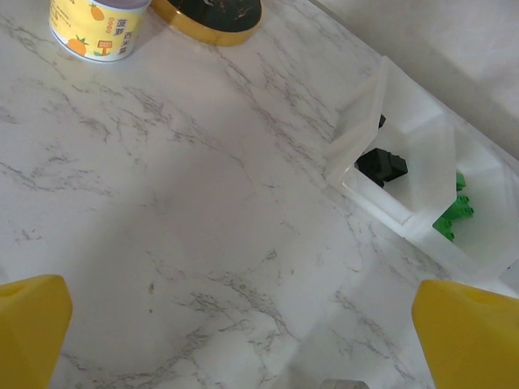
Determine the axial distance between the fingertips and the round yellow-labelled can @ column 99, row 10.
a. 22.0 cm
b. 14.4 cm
a.
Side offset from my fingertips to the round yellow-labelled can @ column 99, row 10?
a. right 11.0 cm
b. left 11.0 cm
b.
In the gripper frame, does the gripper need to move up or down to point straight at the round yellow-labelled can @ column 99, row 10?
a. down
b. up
b.
